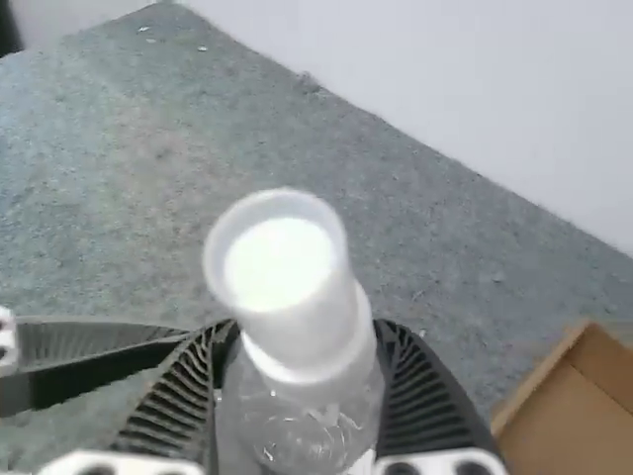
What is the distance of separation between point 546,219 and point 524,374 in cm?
18.3

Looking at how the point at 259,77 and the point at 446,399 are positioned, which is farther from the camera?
the point at 259,77

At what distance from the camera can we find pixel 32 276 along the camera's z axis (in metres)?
0.366

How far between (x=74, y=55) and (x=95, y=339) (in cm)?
50.1

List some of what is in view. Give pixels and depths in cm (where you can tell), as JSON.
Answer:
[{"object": "clear bottle", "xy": [298, 427]}, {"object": "open box", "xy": [574, 417], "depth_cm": 36.0}]

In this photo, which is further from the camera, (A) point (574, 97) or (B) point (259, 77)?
(B) point (259, 77)

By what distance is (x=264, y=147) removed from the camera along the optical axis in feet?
1.569

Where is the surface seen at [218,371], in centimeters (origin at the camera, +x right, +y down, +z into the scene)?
(-2.6, 3.3, 11.0)

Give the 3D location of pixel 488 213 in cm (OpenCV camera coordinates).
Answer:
(17.0, -2.6, 46.8)

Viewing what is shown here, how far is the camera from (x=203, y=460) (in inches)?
3.06

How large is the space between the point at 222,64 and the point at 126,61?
11.3cm

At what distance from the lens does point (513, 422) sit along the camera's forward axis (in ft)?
1.151

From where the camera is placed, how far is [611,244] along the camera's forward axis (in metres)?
0.473

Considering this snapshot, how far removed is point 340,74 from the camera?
0.546m

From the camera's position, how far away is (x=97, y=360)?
16.0 centimetres

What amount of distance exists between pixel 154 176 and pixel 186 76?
162 mm

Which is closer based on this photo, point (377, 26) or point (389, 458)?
point (389, 458)

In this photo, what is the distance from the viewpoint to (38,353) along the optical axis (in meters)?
0.152
